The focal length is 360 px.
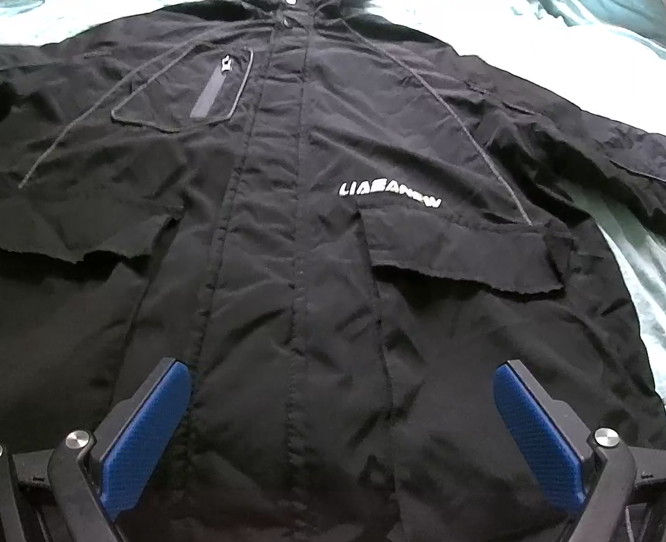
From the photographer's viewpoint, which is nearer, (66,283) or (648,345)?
(66,283)

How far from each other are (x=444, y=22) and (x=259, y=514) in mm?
710

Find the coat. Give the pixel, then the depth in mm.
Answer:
[288, 231], 203 mm

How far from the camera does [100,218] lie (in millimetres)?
181

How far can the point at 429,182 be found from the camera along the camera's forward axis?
0.253m

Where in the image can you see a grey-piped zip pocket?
(206, 96)

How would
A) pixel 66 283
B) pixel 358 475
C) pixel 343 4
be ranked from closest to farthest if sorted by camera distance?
pixel 358 475, pixel 66 283, pixel 343 4

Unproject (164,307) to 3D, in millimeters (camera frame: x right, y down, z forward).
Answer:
(-79, 17, 155)

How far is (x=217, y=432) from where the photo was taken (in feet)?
0.408

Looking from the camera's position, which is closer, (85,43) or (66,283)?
(66,283)

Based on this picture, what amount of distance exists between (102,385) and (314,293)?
109 millimetres

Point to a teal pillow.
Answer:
(611, 4)

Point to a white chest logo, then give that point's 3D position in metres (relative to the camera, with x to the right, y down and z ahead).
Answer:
[380, 186], at (0.031, -0.056, 0.234)

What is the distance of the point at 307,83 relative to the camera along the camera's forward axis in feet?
1.036

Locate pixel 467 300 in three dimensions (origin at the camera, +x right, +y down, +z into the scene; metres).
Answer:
(0.075, 0.017, 0.192)

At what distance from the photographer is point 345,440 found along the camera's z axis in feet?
0.431

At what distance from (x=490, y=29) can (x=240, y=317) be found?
2.344 ft

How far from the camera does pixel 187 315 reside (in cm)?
15.4

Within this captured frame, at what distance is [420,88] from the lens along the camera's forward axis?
338mm

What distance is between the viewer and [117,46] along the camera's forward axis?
0.979 ft

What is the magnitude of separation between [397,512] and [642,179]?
0.457m
